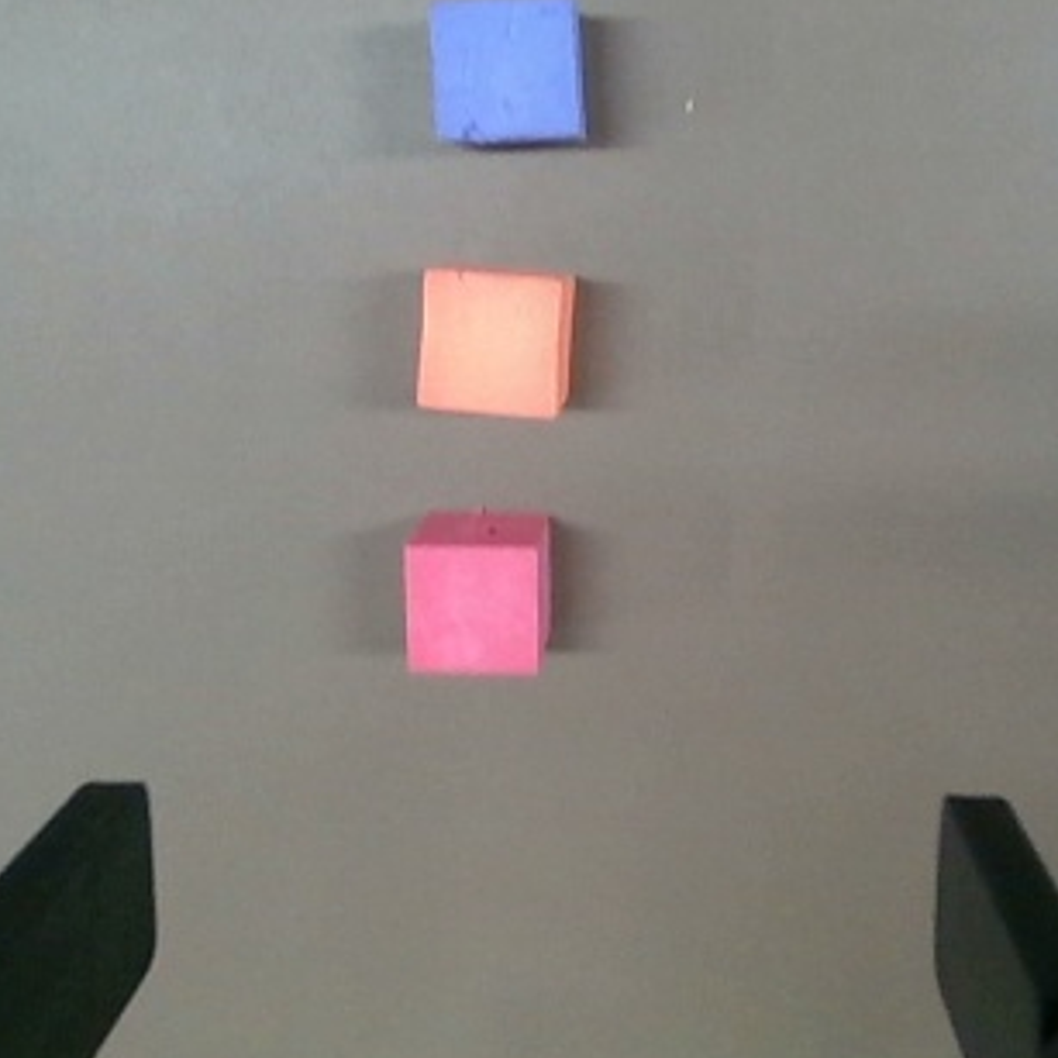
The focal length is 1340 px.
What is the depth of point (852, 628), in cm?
65.7
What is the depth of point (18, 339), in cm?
64.4
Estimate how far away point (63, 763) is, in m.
0.67
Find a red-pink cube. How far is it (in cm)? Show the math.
Pixel: (477, 566)
Edge pixels: (477, 511), (477, 673)
Size in pixels = 673 - 511 = 162 px
Actual size ~ 7.6 cm
Depth = focal length * actual size / size in pixels = 1340 * 7.6 / 162 = 62.9 cm
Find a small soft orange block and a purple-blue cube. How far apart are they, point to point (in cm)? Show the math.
Small soft orange block: at (494, 325), depth ~ 58.6 cm
Purple-blue cube: at (508, 49), depth ~ 56.6 cm
Difference in the image plane ~ 11.6 cm
Depth difference = 58.6 - 56.6 = 2.0 cm
Distance = sqrt(difference in the image plane**2 + depth difference**2) = sqrt(11.6**2 + 2.0**2) = 11.8 cm
